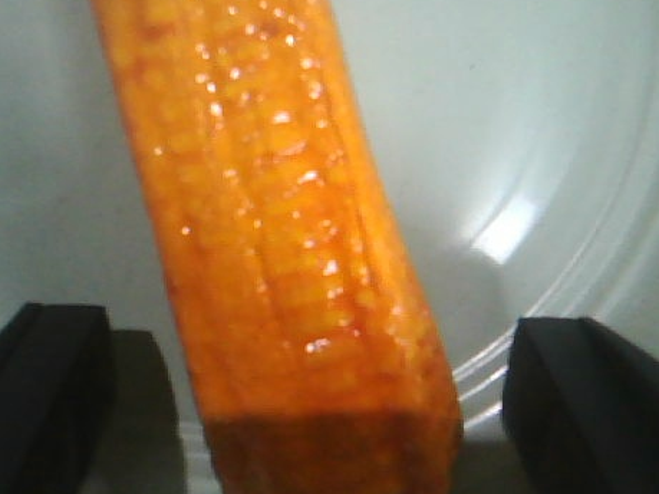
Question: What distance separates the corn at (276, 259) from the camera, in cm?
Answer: It's roughly 9.4 cm from the lens.

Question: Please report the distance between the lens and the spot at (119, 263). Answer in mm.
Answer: 130 mm from the camera.

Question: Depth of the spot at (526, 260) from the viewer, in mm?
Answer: The camera is 137 mm from the spot at (526, 260).

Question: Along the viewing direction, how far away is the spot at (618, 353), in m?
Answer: The camera is 0.094 m from the spot at (618, 353).

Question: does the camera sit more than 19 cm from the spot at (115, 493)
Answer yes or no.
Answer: No

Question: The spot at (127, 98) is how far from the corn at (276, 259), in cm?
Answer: approx 3.0 cm

